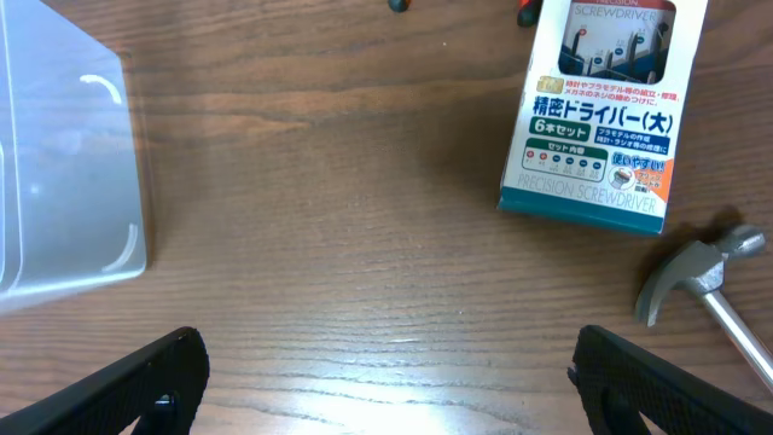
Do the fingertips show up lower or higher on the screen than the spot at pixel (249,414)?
higher

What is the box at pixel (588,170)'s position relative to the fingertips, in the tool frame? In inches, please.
right: 3.9 inches, up: 0.5 inches, forward: 4.4 inches

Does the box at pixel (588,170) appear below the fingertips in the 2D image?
no

